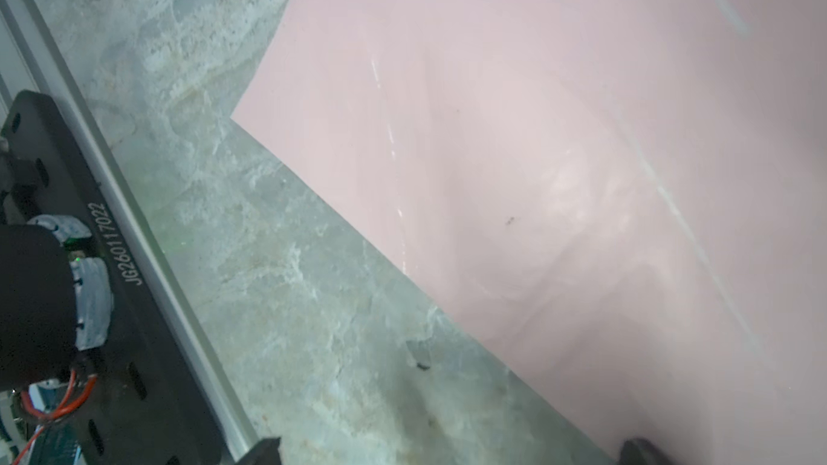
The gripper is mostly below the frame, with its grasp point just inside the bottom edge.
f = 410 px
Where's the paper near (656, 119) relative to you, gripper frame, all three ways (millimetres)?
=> 48 millimetres right, 67 millimetres up, 33 millimetres forward
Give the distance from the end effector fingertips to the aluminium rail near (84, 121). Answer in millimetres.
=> 219 millimetres
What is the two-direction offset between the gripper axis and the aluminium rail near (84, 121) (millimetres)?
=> 170 millimetres left, 45 millimetres up
